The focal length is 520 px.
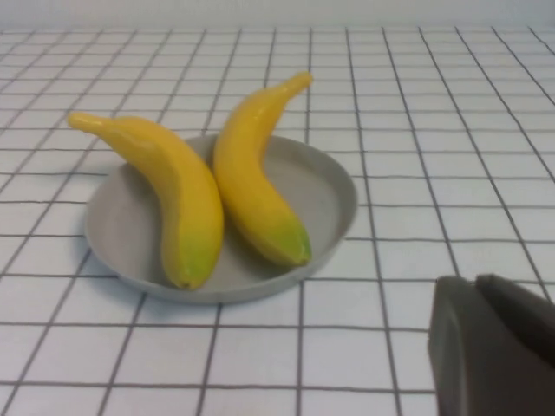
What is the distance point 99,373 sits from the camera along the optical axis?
28.8 cm

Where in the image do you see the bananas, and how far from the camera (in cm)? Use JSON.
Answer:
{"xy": [174, 191], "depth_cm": 35.1}

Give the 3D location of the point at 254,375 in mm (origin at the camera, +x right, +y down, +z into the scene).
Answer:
(-11, 84, 283)

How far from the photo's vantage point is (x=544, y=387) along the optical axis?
0.074 meters

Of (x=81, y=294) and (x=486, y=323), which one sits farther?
(x=81, y=294)

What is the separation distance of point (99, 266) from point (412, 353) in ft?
0.690

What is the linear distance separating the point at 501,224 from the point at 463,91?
0.234 meters

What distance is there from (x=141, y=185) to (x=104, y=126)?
0.053 metres

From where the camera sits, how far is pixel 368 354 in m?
0.291

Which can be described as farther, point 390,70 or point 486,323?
point 390,70

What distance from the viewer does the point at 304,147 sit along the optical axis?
44.0cm

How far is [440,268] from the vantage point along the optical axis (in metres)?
0.346

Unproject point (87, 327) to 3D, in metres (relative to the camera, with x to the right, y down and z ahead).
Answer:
(-0.112, 0.064, 0.315)

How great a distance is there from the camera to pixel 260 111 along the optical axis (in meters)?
0.423

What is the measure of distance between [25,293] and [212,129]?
241 millimetres

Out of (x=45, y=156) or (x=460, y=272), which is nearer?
(x=460, y=272)

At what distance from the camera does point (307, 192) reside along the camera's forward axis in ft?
1.355

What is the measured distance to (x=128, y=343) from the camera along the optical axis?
0.303 meters
